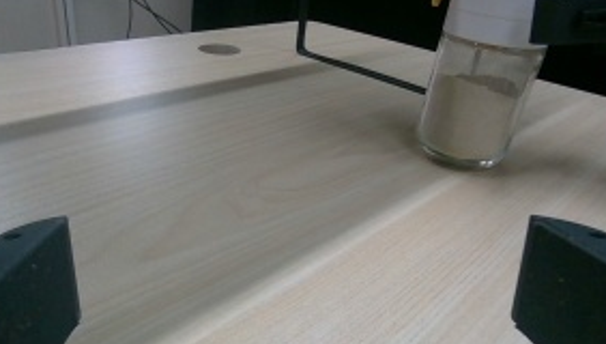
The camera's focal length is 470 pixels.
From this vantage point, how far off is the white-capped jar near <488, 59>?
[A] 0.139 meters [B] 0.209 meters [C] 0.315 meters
C
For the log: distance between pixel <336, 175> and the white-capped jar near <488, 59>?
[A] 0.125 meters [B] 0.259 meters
A
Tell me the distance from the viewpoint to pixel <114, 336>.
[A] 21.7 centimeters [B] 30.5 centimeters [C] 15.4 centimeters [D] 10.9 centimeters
C
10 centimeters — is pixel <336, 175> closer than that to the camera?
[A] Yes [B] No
B
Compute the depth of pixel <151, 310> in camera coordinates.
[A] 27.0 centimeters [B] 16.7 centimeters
B
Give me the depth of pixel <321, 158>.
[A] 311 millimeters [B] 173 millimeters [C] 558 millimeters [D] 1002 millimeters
A
